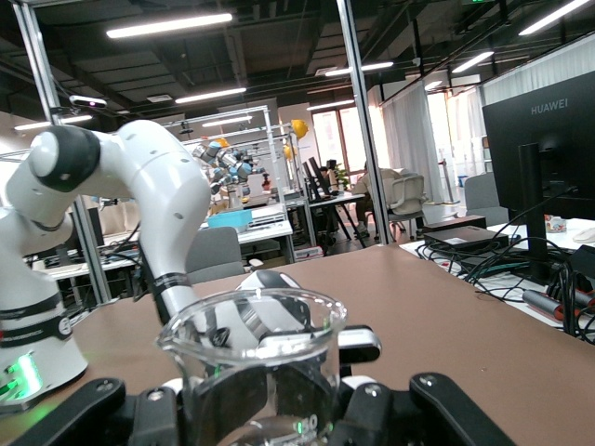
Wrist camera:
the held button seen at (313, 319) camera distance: not found
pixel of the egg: can't see any egg
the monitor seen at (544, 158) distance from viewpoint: 856 mm
